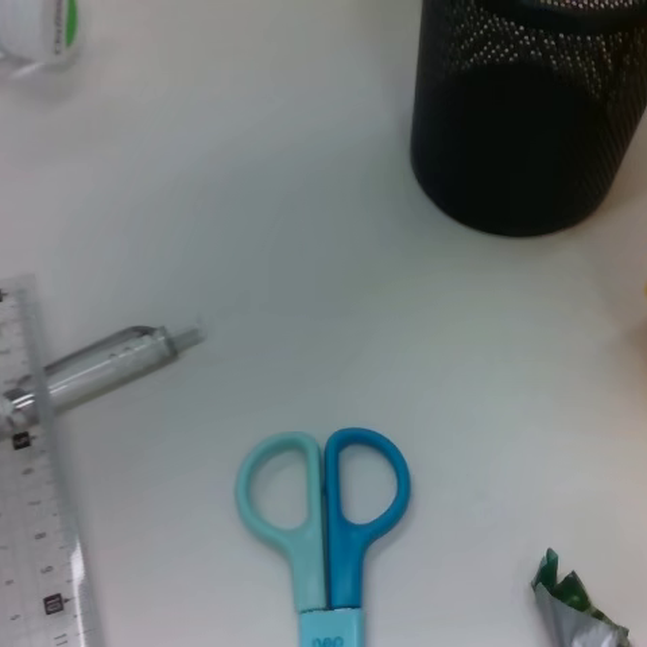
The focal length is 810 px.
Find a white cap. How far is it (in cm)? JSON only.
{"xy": [37, 30], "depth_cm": 29.5}
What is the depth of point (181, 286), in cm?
28.9
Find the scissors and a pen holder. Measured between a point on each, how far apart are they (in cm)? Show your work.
Scissors: at (324, 551), depth ≈ 24.3 cm
Pen holder: at (534, 88), depth ≈ 23.9 cm
Offset in the image plane ≈ 15.0 cm
Depth offset = 24.3 - 23.9 = 0.4 cm
Total distance = √(offset in the image plane² + depth offset²) = √(15.0² + 0.4²) = 15.0 cm
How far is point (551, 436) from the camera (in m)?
0.266
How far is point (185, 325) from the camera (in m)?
0.281
